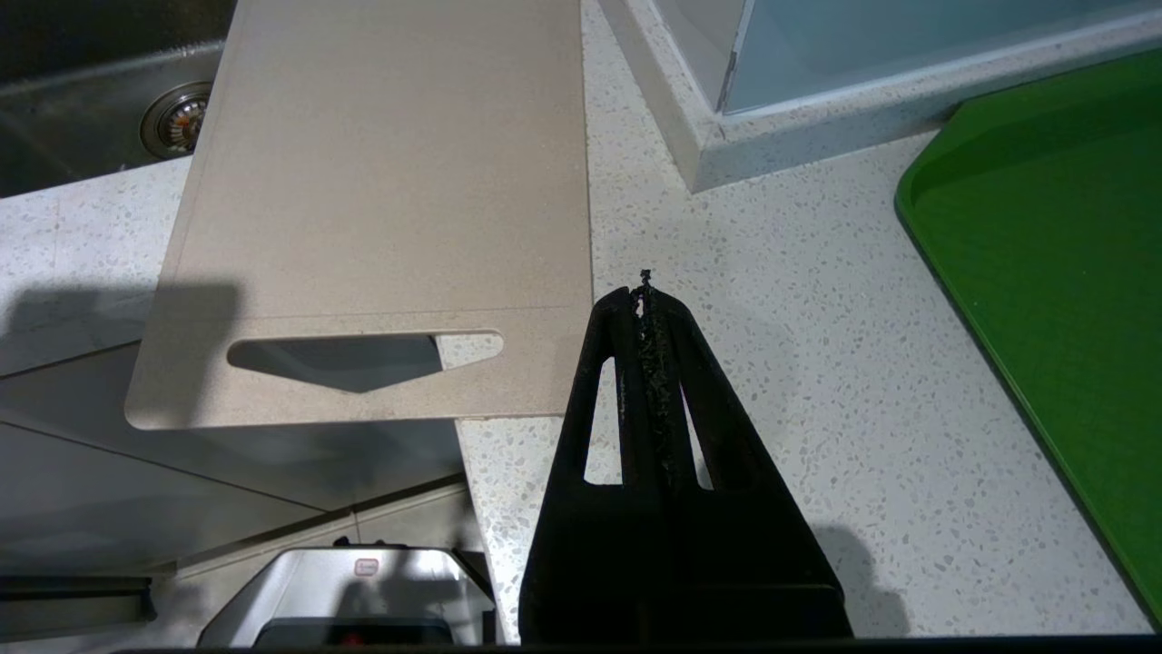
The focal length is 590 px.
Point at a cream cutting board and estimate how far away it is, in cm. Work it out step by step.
Pixel: (380, 182)
Opposite edges: (177, 214), (588, 214)
Size in pixels = 588 - 177 = 411 px
Actual size ~ 25.2 cm
Depth = focal length * actual size / size in pixels = 590 * 25.2 / 411 = 36.2 cm
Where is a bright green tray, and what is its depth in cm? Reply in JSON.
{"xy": [1053, 236], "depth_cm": 34.9}
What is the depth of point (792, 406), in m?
0.31
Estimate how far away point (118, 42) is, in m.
0.67
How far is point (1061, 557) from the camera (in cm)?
27.8
